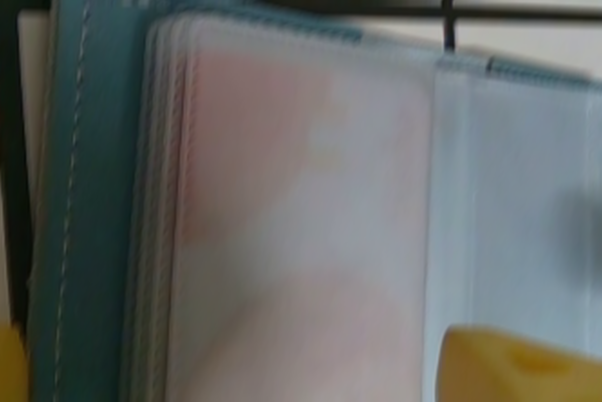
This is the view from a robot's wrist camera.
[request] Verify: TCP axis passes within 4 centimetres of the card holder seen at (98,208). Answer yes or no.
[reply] yes
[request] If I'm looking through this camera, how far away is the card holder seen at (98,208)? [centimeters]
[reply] 10 centimetres
